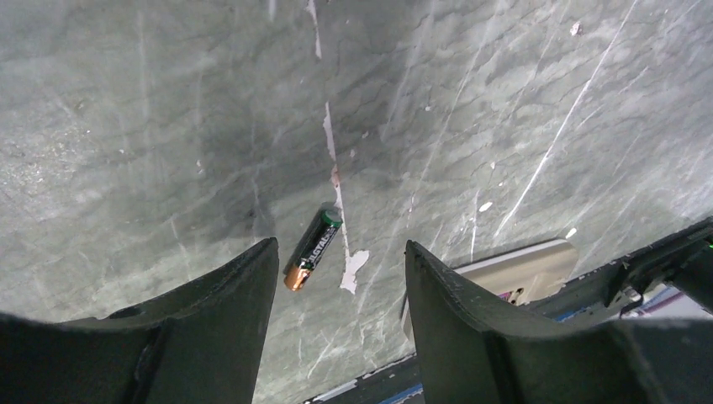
Seen from the camera, the point at column 339, row 300 lies further off than the point at column 237, row 269 by about 10 centimeters.
Seen from the camera, the point at column 476, row 279 lies further off than the point at column 164, row 182 by about 10 centimeters.
Seen from the camera, the point at column 335, row 71 lies further off than the point at column 491, row 312 by about 5 centimeters.
Looking through the camera, the point at column 38, row 64 is about 9 centimeters away.
distance from the point at column 491, row 312 to the point at column 339, row 300 is roughly 14 centimeters
